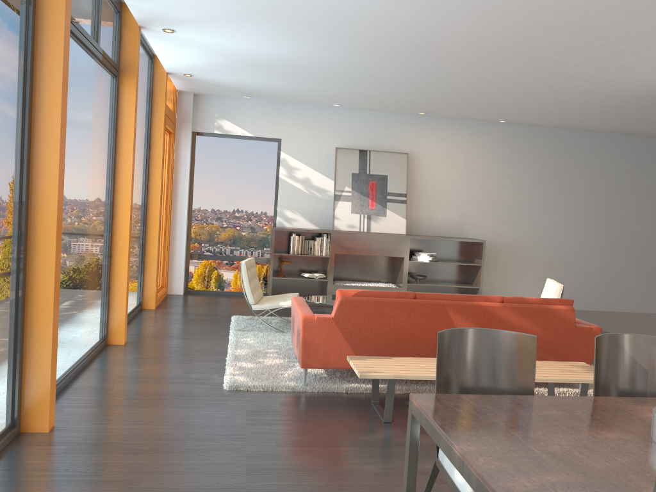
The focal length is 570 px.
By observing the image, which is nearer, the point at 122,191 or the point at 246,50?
the point at 122,191

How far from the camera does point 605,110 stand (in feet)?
26.5

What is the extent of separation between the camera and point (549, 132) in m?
9.80

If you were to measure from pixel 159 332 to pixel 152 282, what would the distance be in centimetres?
142

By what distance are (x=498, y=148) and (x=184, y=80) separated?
525 cm

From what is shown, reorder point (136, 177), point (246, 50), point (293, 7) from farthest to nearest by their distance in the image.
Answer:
point (136, 177)
point (246, 50)
point (293, 7)

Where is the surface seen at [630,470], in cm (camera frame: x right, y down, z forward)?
(97, 73, 182)

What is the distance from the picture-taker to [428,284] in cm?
904

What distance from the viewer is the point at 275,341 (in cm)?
607

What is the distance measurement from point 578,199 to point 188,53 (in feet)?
23.2

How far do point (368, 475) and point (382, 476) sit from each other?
0.08 m

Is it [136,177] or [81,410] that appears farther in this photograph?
[136,177]

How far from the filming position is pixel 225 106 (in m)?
8.98

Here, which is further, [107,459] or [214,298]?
[214,298]

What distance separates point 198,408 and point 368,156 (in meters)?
5.96

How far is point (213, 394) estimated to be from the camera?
14.4ft

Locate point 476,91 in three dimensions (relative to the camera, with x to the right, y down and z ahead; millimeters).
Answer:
(1941, -1952, 7437)

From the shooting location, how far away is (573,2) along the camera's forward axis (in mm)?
4248

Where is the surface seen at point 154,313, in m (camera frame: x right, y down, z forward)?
(-2.24, 0.94, 7.34)

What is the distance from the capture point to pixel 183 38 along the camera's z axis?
231 inches

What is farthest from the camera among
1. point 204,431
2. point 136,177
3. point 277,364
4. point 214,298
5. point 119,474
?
point 214,298

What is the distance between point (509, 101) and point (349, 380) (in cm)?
494

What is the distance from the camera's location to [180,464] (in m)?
3.20
